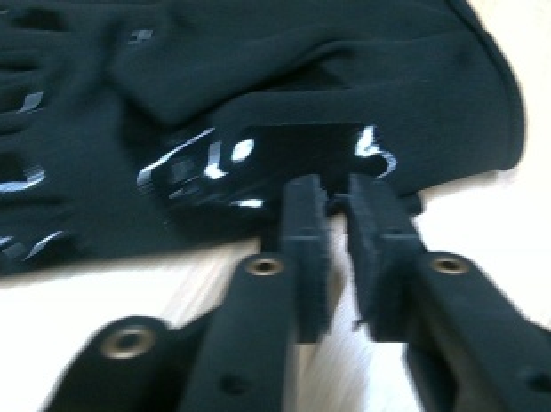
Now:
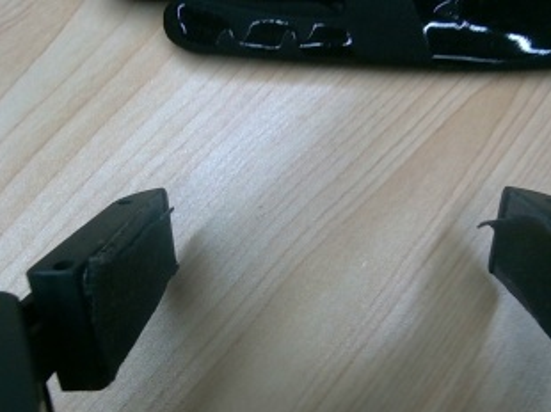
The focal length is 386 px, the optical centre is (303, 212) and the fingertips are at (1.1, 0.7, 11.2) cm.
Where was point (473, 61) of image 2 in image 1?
[235, 228]
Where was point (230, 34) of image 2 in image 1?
out of view
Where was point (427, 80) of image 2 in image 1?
[192, 258]
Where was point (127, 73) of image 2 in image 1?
out of view
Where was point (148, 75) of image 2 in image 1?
out of view
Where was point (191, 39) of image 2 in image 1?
out of view
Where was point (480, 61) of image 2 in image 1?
[243, 227]
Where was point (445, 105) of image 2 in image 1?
[217, 276]
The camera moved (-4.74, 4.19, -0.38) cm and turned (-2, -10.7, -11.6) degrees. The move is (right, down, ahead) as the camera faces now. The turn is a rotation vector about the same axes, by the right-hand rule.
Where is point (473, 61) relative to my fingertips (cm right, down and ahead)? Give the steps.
Same point in image 1: (235, 228)
Lens distortion: small
With the camera's turn undone = (235, 228) rotated by (2, 10.7, 11.6) degrees = (307, 208)
Parallax in x = 307 - 473 = -166 px
Pixels from centre = 307 - 303 = 4 px
Depth = (focal length * move right - pixels from centre * move ahead) / parallax = (386 * (-4.74) - 4 * (-0.38)) / (-166) = (-1829.64 - (-1.52)) / (-166) = -1828.12 / (-166) = 11.0 cm
Right of the camera = (x - centre x) * depth / focal length = (473 - 303) * 11.0 / 386 = 4.8 cm
Down from the camera = (y - centre y) * depth / focal length = (61 - 212) * 11.0 / 386 = -4.3 cm
From the fingertips = (right, down, depth) - fingertips = (4.8, -4.3, 11.0) - (1.1, 0.7, 11.2) = (3.7, -5.0, -0.2) cm
Is that point where the fingertips would close? no
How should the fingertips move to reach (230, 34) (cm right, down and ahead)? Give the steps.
Same point in image 1: out of view, so can't triangulate
Estimated depth: about 11.8 cm
Right of the camera = (x - centre x) * depth / focal length = (230 - 303) * 11.8 / 386 = -2.2 cm
Down from the camera = (y - centre y) * depth / focal length = (34 - 212) * 11.8 / 386 = -5.4 cm
From the fingertips = (right, down, depth) - fingertips = (-2.2, -5.4, 11.8) - (1.1, 0.7, 11.2) = (-3.3, -6.1, 0.6) cm
Is that point where the fingertips would close? no
